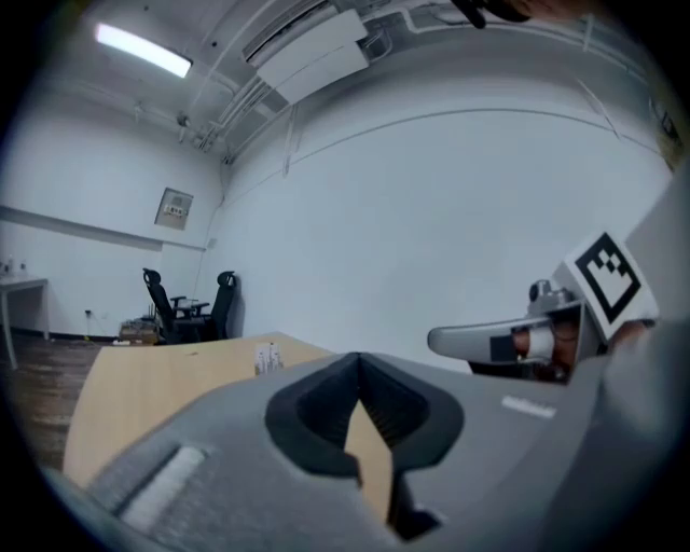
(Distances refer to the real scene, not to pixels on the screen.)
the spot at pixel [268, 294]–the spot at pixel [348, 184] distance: 93.8 cm.
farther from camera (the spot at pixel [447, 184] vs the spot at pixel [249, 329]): The spot at pixel [249, 329].
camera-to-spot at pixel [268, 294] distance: 113.5 cm.
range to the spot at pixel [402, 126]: 74.5 cm.
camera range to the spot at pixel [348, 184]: 88.3 cm.
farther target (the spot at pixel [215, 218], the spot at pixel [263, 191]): The spot at pixel [215, 218].
